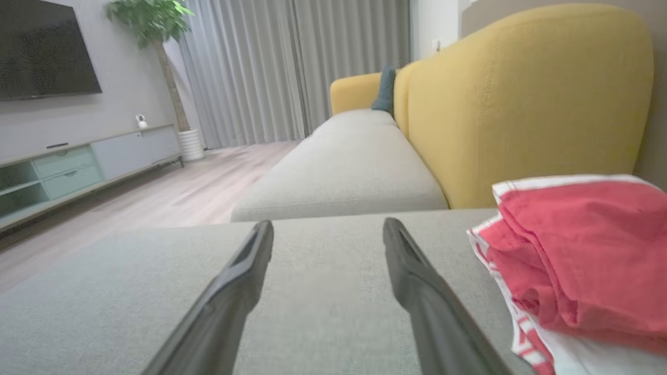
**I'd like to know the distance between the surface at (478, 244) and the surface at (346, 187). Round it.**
0.4 m.

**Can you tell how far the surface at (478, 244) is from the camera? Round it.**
0.3 m.

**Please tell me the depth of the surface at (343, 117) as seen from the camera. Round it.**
2.3 m.

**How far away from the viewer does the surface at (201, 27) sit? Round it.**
3.6 m.

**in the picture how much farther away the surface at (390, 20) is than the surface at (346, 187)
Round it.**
2.7 m.

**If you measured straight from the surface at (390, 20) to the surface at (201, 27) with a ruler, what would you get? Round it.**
2.4 m.

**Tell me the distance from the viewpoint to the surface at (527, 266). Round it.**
0.2 m.

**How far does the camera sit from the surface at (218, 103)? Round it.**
3.9 m.

